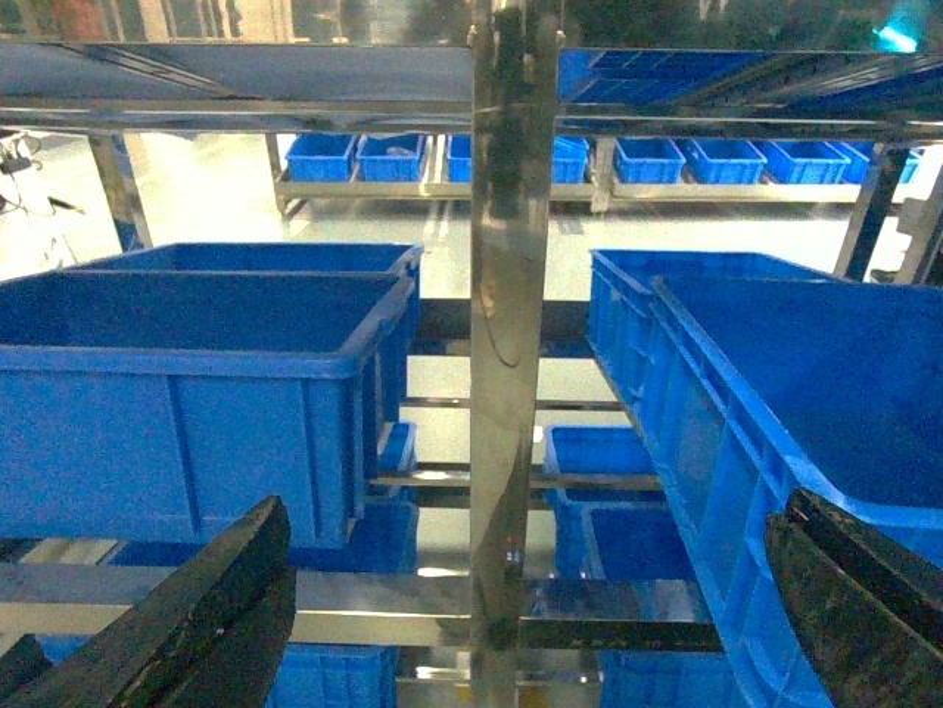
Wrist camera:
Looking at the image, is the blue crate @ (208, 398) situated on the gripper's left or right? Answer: left
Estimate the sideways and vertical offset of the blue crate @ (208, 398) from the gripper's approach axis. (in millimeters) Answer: left 215, down 175
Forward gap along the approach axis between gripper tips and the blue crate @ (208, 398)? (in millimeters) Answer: 295
